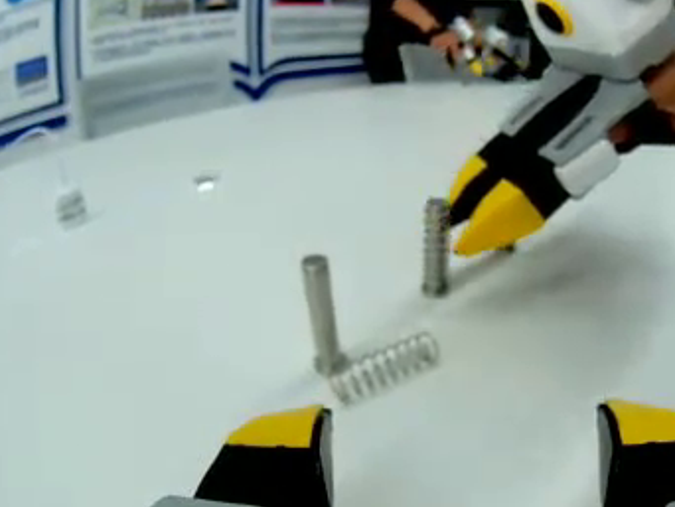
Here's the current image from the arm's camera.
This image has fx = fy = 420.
distance camera to the spot at pixel (265, 360) = 8 in
distance camera to the spot at pixel (674, 32) = 6 in
distance camera to the spot at pixel (452, 141) = 23 in
distance camera to the spot at pixel (180, 28) = 71 in
distance camera to the spot at pixel (618, 0) = 5 in
distance camera to the spot at pixel (512, 289) = 9 in
